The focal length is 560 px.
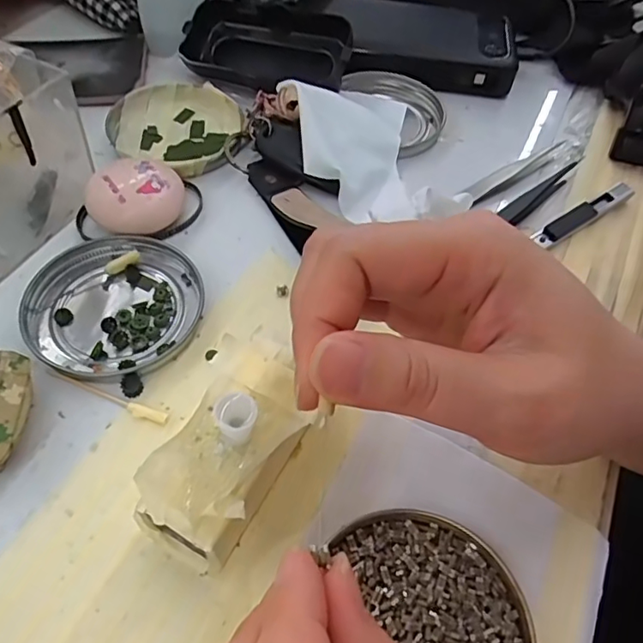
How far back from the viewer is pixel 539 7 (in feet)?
1.395

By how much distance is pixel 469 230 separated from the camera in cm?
15.1

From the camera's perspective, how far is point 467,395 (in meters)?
0.140

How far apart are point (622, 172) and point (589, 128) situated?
50mm

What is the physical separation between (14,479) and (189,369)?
7.9 centimetres

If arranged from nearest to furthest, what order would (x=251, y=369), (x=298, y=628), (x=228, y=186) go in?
(x=298, y=628)
(x=251, y=369)
(x=228, y=186)

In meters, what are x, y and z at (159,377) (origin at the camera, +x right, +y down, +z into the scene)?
(-0.072, 0.025, 0.245)

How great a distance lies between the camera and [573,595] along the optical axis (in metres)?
0.208

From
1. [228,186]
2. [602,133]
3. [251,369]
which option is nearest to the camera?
[251,369]

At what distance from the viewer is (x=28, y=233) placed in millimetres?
280

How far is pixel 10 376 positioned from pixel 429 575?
0.176 m

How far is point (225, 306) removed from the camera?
0.883 feet

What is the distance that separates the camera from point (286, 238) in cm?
29.5

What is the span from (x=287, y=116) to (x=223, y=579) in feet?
0.800

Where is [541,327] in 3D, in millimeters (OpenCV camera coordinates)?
(59, 2, 150)

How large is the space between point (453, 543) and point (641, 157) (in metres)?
0.268

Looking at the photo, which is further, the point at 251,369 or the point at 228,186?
the point at 228,186

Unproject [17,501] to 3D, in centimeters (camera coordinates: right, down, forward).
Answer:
(-11.5, 6.8, 21.1)

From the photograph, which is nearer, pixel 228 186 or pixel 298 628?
pixel 298 628

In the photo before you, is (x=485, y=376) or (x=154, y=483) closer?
(x=485, y=376)

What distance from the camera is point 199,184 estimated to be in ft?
1.037

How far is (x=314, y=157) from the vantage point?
30.5 centimetres

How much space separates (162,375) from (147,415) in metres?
0.020
